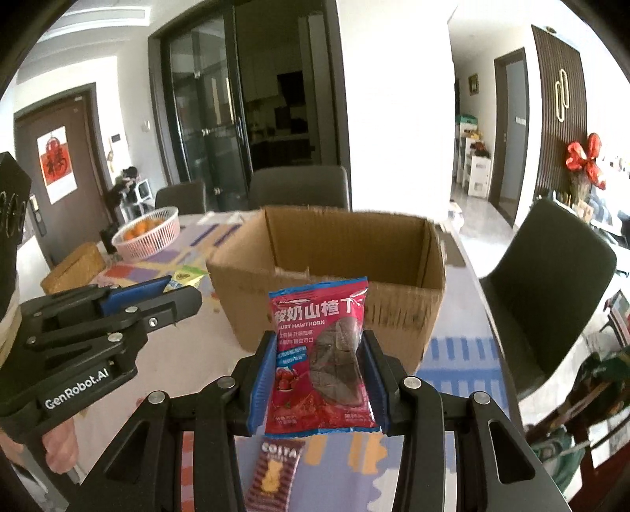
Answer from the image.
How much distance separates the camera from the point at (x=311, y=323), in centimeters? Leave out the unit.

11.9

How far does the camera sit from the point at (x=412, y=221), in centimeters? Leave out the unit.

28.4

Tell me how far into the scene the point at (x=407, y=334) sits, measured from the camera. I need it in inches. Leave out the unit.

7.9

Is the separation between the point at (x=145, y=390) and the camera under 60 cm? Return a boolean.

true

